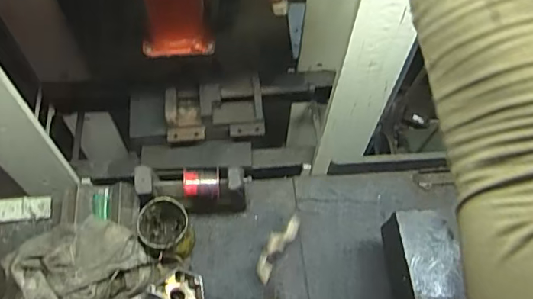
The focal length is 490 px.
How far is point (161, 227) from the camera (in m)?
0.724
